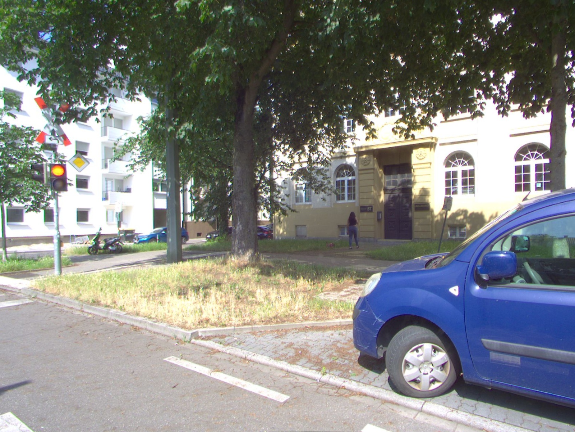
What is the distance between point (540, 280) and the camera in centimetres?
257

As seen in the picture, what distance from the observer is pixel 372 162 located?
2033 cm

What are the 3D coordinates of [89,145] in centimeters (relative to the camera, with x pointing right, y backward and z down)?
(-1744, -3247, -601)

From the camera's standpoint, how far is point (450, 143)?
18106 mm

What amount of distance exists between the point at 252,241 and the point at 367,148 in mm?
12536

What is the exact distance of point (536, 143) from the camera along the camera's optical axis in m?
16.0

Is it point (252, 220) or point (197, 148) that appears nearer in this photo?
point (252, 220)

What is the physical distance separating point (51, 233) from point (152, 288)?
2760cm

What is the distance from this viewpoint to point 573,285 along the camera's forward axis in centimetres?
338

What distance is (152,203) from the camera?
34.2 meters

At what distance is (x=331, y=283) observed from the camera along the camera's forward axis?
7470mm

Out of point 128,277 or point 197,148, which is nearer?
point 128,277

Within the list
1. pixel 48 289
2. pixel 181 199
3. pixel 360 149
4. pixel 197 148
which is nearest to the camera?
pixel 48 289

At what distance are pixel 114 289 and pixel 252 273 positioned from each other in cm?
309

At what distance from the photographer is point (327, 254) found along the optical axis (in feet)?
44.2

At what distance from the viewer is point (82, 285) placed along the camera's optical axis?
297 inches

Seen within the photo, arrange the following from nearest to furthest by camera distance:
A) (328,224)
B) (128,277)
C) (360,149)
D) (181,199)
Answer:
(128,277) < (181,199) < (360,149) < (328,224)

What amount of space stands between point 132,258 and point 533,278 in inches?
566

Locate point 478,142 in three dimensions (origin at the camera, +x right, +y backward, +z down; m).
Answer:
(9.61, -17.24, -3.55)

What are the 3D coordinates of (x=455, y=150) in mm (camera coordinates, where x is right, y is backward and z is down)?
(8786, -18021, -3278)

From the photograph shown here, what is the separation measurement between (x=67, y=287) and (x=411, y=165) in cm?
1755

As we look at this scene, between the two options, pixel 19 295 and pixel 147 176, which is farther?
pixel 147 176

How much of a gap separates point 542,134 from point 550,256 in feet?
55.9
